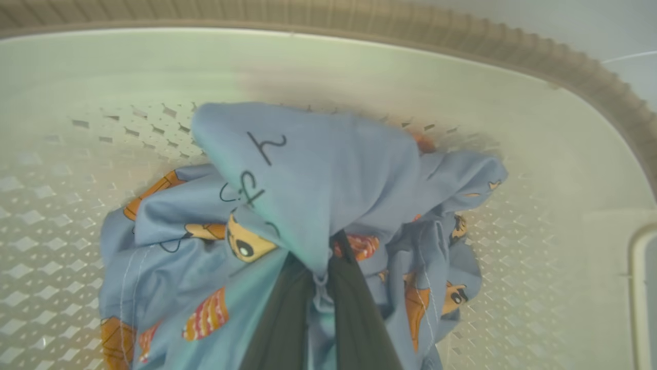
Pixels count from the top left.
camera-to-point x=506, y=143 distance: 11 cm
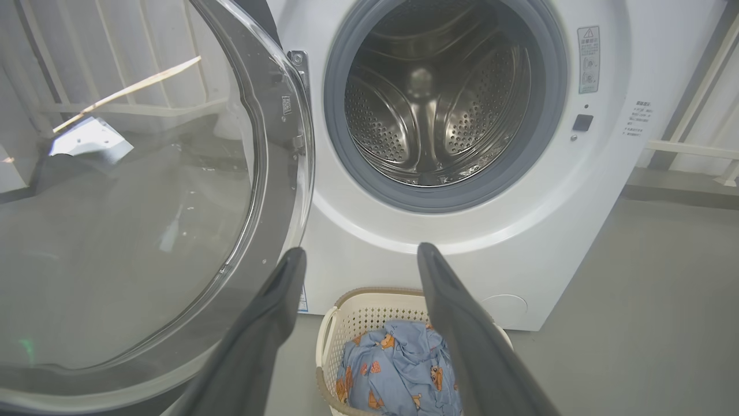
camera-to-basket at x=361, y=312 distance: 53 cm
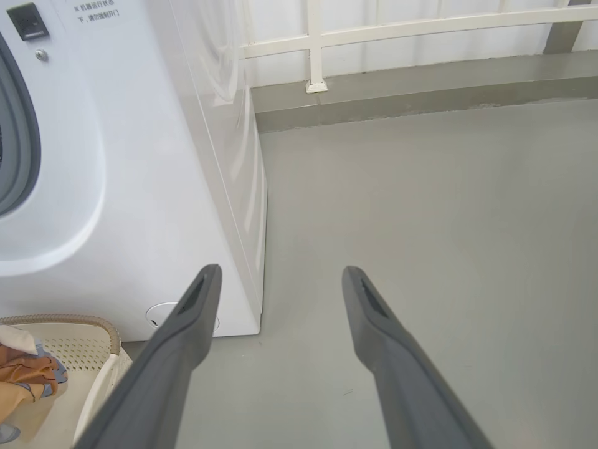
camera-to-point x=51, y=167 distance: 27 cm
